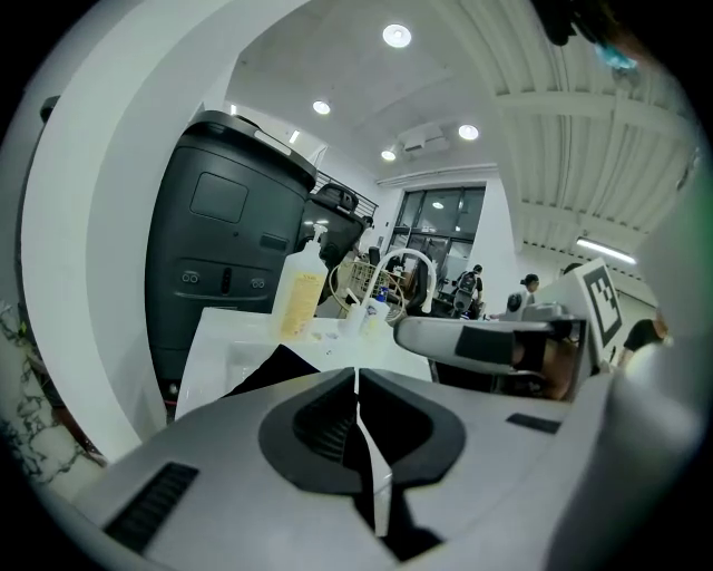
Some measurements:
**Question:** Depth reading at point (408, 161) in m?
**Answer:** 5.13 m

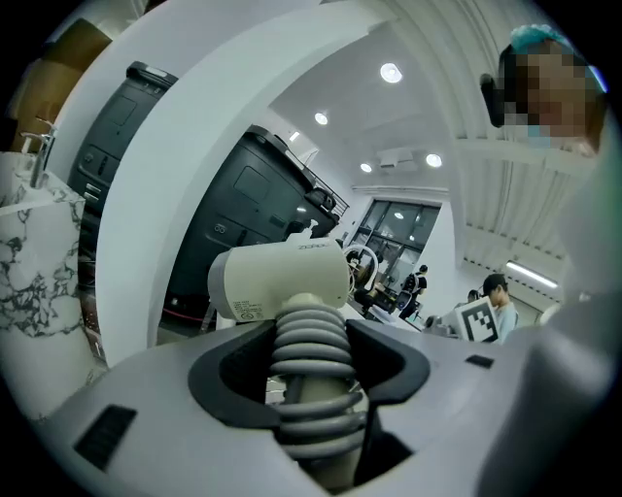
**Question:** Depth reading at point (232, 281) in m?
**Answer:** 0.11 m

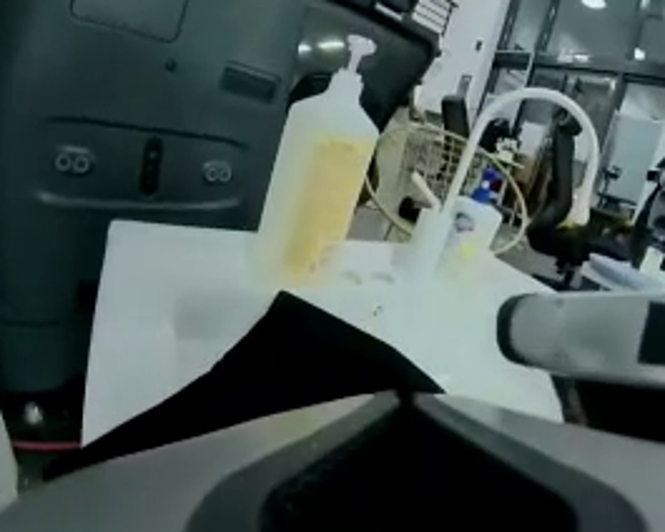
**Question:** Depth reading at point (493, 48) in m?
**Answer:** 5.32 m

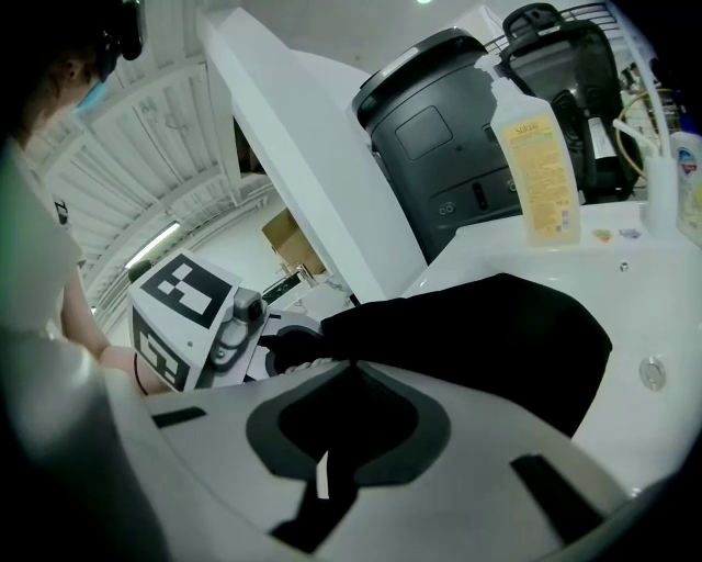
**Question:** Depth reading at point (373, 266) in m?
**Answer:** 0.49 m

